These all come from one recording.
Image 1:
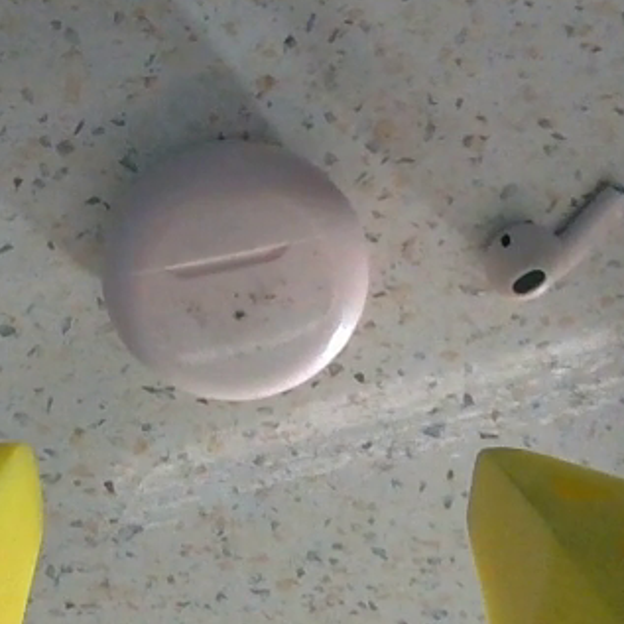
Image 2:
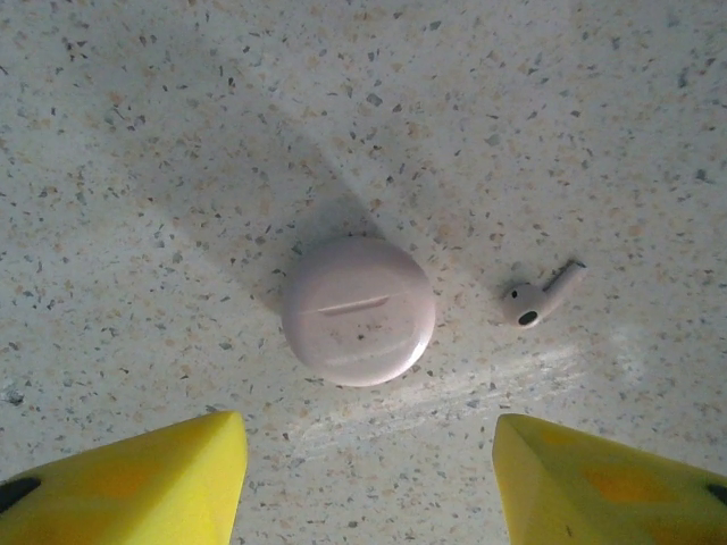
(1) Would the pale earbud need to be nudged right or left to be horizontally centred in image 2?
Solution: Left
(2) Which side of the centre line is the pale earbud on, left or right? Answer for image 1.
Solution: Right
